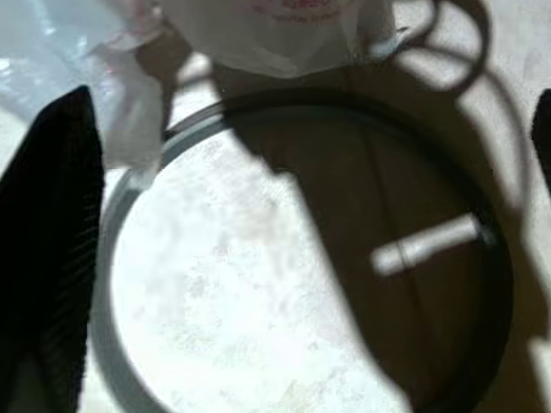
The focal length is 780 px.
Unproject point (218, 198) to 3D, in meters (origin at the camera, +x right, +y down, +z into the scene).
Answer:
(-0.035, -0.005, 0.466)

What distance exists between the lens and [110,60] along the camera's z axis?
0.341 metres

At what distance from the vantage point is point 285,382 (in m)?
0.507

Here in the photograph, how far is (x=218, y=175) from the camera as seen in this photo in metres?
0.461

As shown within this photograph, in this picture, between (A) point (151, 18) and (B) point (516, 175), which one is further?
(B) point (516, 175)

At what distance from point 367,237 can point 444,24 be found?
13.4cm

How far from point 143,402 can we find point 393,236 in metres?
0.189

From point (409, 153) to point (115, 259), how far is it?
0.188 meters

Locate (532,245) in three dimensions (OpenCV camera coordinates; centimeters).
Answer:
(15.7, 2.3, 48.6)

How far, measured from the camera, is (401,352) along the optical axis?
0.504m

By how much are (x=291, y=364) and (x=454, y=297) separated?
0.111 m

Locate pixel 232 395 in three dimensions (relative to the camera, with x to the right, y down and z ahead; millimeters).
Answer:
(-28, 120, 508)

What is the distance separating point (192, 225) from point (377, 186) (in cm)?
11.3

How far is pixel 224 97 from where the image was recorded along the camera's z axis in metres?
0.446

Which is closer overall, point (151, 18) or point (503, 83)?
point (151, 18)

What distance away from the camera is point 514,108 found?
0.460 meters

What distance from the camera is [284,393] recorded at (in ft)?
1.671

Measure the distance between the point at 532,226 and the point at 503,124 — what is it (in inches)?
2.65

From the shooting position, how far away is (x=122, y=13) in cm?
34.1

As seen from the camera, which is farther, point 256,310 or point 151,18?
point 256,310

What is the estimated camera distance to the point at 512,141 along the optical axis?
46.5 centimetres
